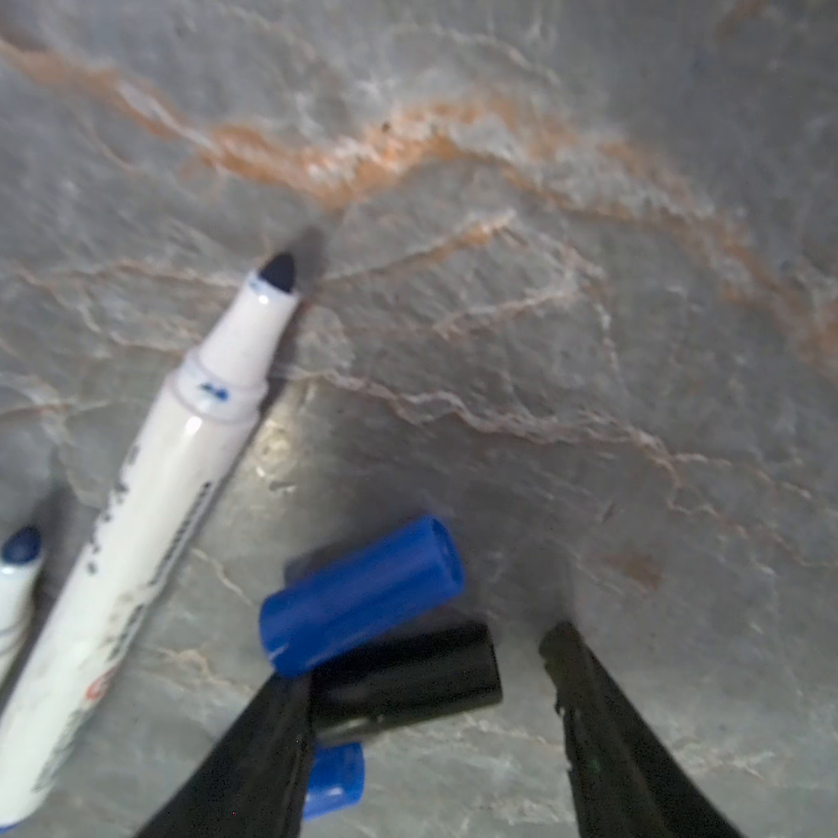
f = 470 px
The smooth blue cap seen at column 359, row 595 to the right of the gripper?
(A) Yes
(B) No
B
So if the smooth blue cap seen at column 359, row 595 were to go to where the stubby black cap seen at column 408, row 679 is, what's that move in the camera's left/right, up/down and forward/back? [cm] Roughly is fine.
right by 1 centimetre; down by 2 centimetres; forward by 1 centimetre
